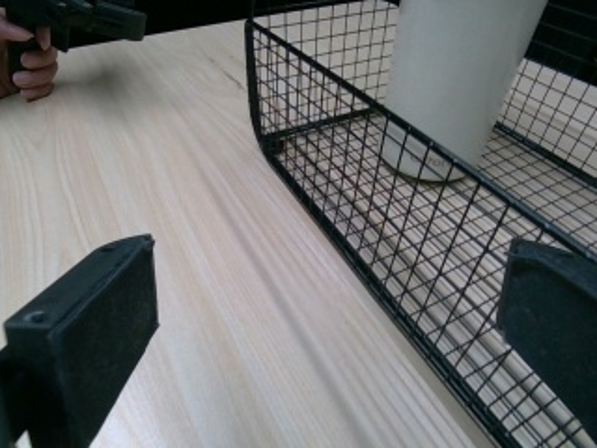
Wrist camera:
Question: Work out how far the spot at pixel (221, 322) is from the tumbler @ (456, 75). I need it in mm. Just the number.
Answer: 197

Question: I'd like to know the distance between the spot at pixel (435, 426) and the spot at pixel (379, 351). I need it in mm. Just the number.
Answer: 41

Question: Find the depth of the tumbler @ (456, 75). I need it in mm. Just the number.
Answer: 243

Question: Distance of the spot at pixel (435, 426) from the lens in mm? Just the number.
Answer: 182

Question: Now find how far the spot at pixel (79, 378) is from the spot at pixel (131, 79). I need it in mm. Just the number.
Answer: 435

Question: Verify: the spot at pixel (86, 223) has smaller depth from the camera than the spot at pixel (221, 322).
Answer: nope

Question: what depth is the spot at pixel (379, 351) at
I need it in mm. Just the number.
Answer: 208

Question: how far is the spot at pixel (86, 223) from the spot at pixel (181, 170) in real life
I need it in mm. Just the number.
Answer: 80

